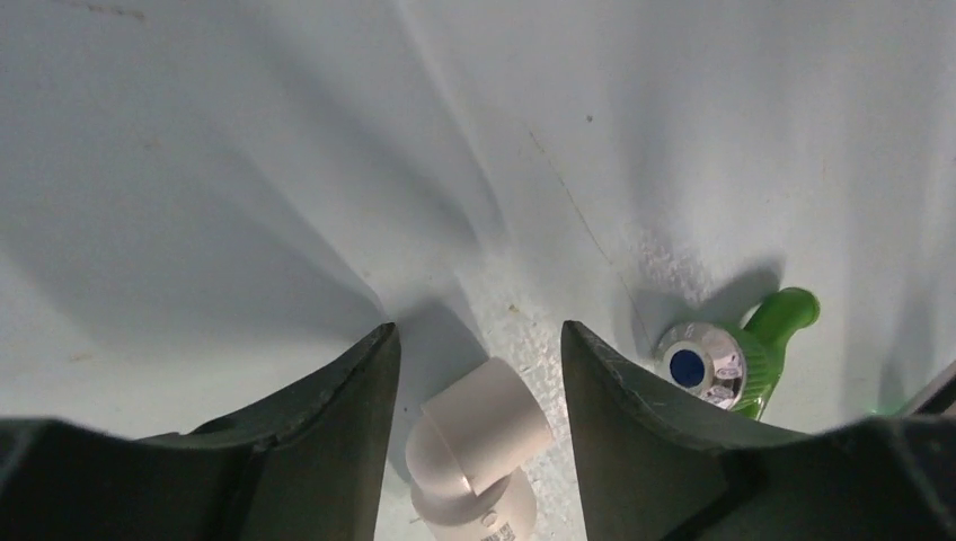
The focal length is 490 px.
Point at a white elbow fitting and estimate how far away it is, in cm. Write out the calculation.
Pixel: (483, 431)
Opposite edges: (406, 449), (543, 449)
Span in the image = 543 - 406 = 137 px
Real span ≈ 4.3 cm
Depth = focal length * real span / span in the image = 490 * 4.3 / 137 = 15.4 cm
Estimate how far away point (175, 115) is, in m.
0.106
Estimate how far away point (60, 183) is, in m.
0.102
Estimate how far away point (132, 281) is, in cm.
11.5
